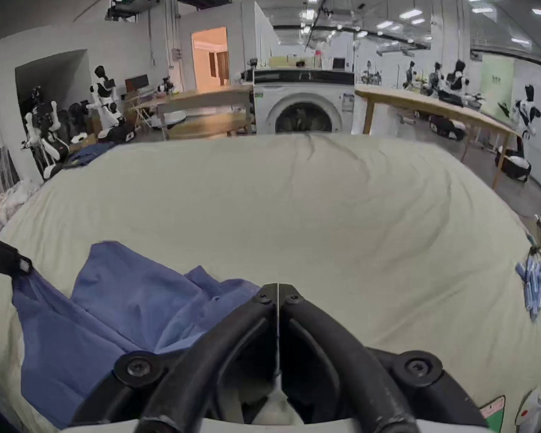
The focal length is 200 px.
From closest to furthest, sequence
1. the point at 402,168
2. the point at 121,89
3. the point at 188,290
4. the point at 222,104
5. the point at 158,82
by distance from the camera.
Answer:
the point at 188,290
the point at 402,168
the point at 222,104
the point at 121,89
the point at 158,82

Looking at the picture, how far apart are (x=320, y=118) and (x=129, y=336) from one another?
4.117ft

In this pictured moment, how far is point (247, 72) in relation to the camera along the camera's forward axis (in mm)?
2058

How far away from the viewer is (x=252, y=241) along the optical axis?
1.082ft

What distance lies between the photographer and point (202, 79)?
17.237ft

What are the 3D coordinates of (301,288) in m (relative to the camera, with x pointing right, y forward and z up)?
(0.040, 0.259, -0.098)

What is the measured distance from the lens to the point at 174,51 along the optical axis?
400.2 cm

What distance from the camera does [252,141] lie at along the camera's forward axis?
2.367ft

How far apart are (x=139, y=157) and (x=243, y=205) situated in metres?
0.60

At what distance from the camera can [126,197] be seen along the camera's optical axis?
17.95 inches

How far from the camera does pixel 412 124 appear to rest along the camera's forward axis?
3.22 metres

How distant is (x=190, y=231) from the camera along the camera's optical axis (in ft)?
1.16

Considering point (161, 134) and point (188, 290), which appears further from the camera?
point (161, 134)

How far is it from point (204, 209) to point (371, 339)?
0.37 meters

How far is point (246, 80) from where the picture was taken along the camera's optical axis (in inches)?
83.36

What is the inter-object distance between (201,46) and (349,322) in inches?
286.13

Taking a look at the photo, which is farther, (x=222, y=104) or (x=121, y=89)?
(x=121, y=89)

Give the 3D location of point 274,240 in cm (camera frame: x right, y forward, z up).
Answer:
(0.6, 33.0, -4.0)

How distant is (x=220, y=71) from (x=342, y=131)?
19.955 feet

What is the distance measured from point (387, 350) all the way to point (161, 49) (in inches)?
264.41

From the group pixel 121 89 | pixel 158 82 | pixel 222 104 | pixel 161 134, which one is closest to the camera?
pixel 222 104

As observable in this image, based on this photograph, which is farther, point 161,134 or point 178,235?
point 161,134

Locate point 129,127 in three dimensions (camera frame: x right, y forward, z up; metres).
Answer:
(-2.563, 2.783, 1.514)
